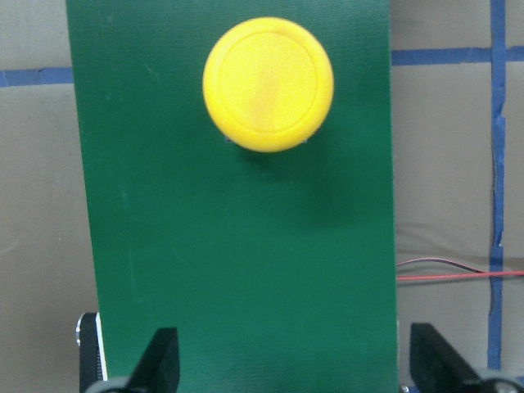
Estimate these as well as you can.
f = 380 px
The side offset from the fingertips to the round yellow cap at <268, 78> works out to 10 millimeters to the left.
